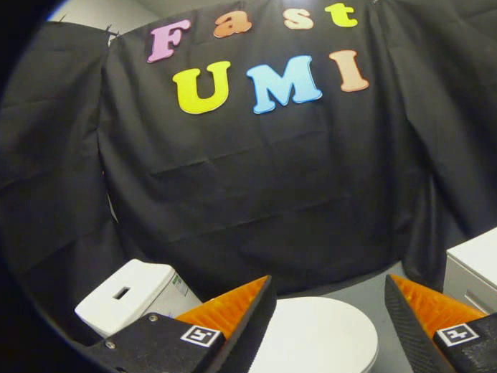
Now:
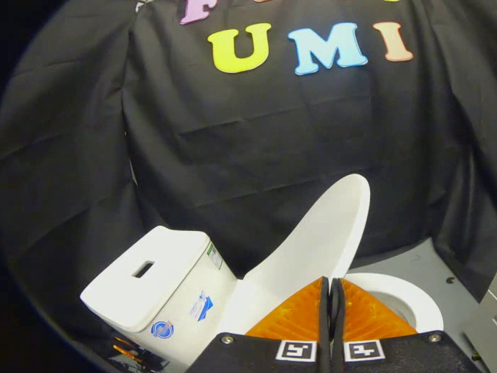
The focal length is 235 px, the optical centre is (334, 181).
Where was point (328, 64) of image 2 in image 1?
[284, 101]
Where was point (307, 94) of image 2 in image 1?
[265, 132]
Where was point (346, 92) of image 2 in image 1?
[302, 128]
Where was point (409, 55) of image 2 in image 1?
[365, 83]
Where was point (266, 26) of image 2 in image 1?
[226, 64]
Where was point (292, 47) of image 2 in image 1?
[250, 85]
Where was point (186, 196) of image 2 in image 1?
[162, 231]
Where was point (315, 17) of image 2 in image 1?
[272, 52]
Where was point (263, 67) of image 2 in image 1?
[224, 107]
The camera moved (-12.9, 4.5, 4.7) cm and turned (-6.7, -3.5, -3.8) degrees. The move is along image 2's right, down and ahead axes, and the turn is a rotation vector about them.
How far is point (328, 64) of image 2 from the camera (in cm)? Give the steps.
In image 1: (284, 101)
Lens distortion: too large to triangulate
Depth by eye ≈ 107.2 cm
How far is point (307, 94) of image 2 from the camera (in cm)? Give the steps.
In image 1: (265, 132)
Lens distortion: too large to triangulate
Depth by eye ≈ 107.8 cm
